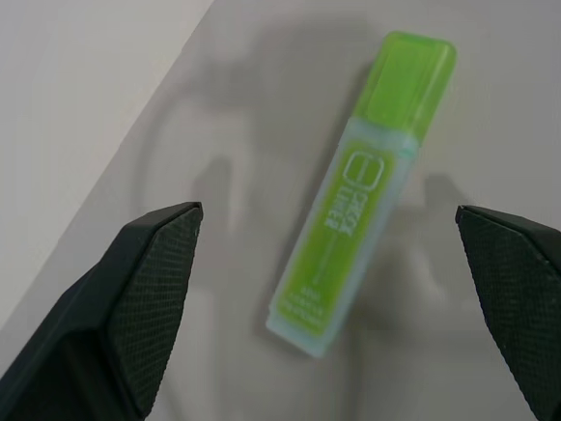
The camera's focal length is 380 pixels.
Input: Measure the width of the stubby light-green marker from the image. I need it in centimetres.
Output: 2.4 centimetres.
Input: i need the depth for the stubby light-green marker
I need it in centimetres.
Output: 12.1 centimetres.
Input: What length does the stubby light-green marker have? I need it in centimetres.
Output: 10.9 centimetres.
